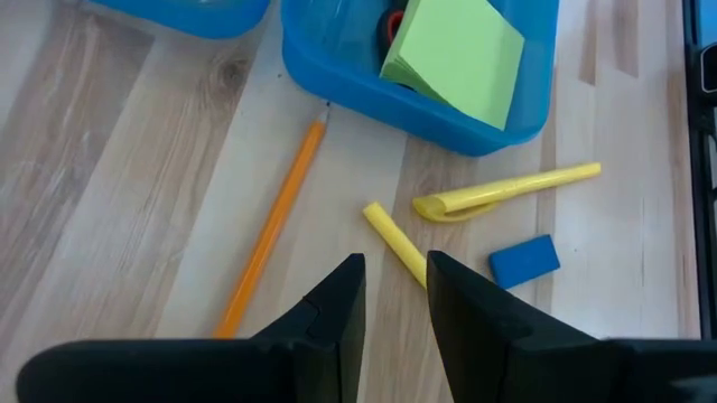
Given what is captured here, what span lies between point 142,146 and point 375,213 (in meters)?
0.108

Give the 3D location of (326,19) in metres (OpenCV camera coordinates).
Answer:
(-0.019, -0.102, 0.198)

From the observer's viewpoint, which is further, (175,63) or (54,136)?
(175,63)

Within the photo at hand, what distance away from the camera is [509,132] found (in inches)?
6.87

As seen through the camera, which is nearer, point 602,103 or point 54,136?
point 54,136

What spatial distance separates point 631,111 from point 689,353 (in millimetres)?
303

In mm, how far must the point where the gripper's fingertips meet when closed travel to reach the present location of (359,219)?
73

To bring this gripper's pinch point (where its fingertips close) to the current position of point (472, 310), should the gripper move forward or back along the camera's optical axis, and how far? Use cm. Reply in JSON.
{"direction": "back", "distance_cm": 3.7}

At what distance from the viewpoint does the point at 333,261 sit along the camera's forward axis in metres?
0.172

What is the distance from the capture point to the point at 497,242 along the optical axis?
0.204 meters

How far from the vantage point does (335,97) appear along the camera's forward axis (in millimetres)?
178

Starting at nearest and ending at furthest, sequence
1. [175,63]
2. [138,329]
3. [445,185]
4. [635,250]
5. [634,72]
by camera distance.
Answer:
[138,329], [175,63], [445,185], [635,250], [634,72]

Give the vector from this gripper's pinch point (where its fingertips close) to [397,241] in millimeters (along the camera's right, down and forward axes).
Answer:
(7, -2, 66)

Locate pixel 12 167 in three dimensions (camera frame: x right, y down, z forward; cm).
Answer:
(-13.5, -1.5, 13.9)

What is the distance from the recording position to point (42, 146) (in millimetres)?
143

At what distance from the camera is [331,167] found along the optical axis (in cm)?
18.2

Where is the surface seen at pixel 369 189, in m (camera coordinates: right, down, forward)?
(0.004, -0.008, 0.186)

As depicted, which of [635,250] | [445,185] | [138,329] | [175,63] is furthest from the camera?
[635,250]

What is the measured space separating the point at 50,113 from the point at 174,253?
0.076m

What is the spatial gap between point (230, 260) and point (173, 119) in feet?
0.225

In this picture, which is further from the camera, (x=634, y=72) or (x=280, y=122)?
(x=634, y=72)

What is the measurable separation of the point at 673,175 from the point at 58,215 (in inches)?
14.90

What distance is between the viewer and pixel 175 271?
0.150 m

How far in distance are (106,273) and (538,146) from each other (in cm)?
24.0

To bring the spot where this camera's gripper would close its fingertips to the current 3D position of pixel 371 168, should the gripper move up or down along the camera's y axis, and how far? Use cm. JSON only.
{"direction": "up", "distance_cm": 3.8}

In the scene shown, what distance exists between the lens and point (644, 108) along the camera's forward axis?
10.91 inches

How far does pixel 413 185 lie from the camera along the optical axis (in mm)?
194
